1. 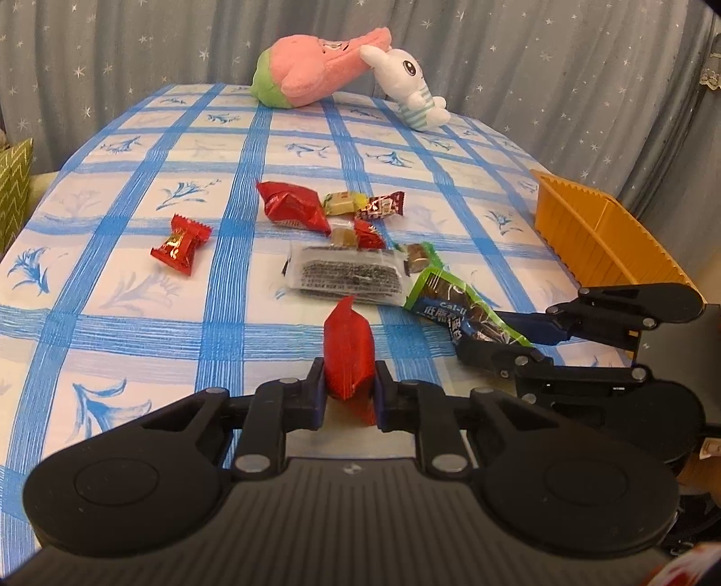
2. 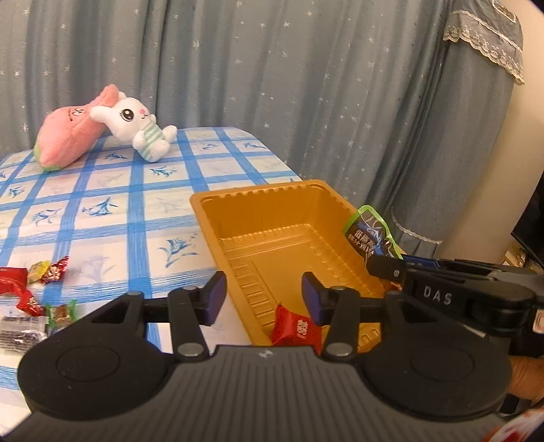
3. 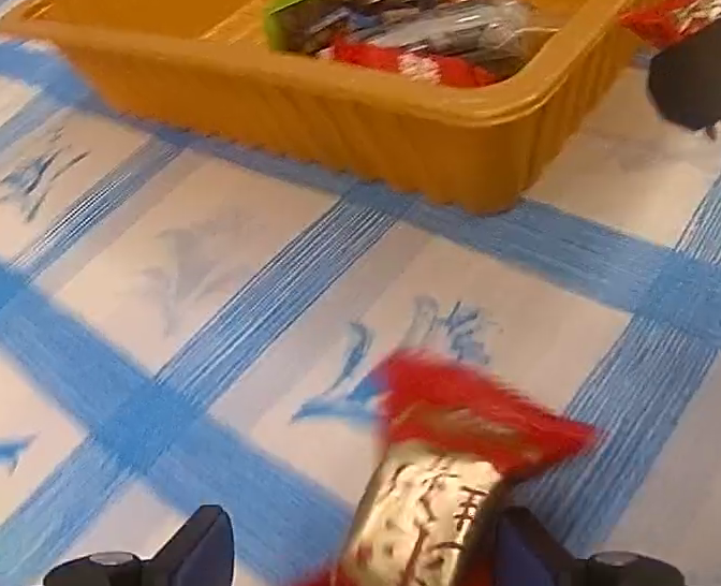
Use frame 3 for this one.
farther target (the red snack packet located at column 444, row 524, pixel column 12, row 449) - Pixel column 12, row 449.
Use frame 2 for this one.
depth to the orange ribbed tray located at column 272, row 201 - 35.5 cm.
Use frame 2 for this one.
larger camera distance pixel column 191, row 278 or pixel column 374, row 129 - Pixel column 374, row 129.
